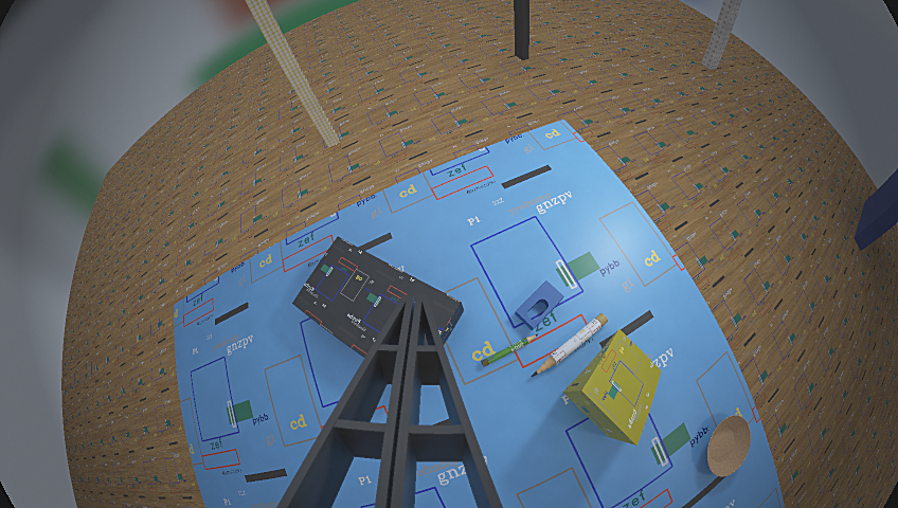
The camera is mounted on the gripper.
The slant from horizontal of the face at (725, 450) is 1°.
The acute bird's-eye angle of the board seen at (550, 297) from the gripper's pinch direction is 41°.
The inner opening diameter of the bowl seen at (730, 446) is 9 cm.
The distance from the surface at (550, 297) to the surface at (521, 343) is 7 cm.
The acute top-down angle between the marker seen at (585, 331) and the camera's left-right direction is 33°.
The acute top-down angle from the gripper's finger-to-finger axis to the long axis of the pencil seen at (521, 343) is 25°.
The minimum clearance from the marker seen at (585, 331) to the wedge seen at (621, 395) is 2 cm.
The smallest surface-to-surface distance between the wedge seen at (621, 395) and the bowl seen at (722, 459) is 13 cm.
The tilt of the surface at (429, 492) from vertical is 90°.
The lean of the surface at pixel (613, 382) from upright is 52°.
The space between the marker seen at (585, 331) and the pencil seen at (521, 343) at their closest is 3 cm.
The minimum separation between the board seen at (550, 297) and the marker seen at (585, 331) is 4 cm.
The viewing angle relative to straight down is 27°.
